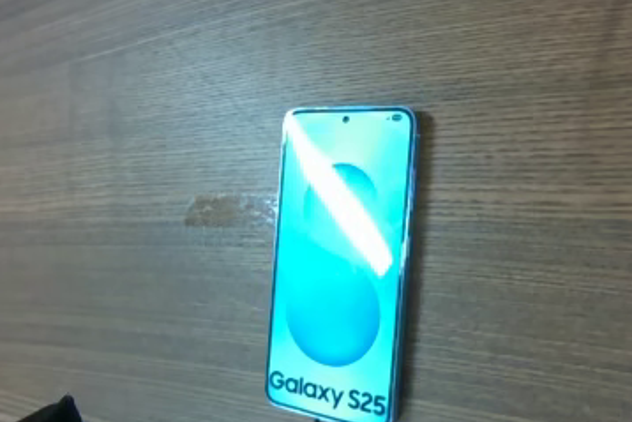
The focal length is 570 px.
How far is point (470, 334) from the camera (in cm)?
24.6
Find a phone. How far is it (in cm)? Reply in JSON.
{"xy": [346, 188], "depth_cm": 26.9}
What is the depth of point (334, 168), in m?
0.27
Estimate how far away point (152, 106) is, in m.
0.34
